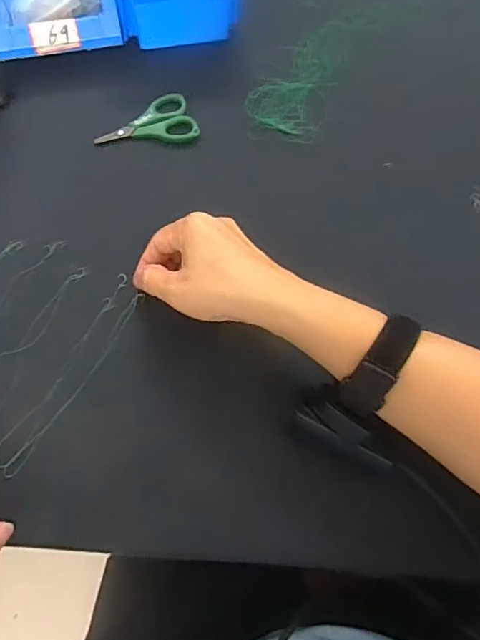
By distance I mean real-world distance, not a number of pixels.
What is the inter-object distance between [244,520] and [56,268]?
242mm

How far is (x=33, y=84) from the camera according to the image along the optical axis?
46.5 centimetres

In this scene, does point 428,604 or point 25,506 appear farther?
point 428,604

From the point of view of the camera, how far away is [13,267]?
38.5 cm

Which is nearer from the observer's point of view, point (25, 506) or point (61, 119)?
point (25, 506)

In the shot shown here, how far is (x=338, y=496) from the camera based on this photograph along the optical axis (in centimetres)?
36.0

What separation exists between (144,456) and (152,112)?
12.48 inches

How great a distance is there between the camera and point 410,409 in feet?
0.964

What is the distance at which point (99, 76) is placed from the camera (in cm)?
47.9

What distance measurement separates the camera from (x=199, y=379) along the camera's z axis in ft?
1.278

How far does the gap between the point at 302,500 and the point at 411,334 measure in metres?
0.147

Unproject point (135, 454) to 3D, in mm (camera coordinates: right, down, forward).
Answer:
(-79, 98, 369)

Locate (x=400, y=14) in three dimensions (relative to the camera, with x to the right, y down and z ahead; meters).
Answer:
(0.247, -0.470, 0.701)

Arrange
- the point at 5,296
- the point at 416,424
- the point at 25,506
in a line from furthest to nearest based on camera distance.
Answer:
1. the point at 5,296
2. the point at 25,506
3. the point at 416,424

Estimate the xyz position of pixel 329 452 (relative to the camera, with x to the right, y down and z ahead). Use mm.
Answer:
(63, 93, 365)

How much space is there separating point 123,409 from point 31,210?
19.4cm

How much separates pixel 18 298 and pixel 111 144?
0.175 meters

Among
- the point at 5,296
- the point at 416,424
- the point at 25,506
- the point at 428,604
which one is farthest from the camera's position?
the point at 428,604

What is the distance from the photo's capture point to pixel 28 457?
33.8 cm

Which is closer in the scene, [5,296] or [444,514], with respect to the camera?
[444,514]

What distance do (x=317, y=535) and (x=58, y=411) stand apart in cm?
20.2

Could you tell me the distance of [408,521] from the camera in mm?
345

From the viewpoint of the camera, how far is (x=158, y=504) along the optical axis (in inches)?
14.44
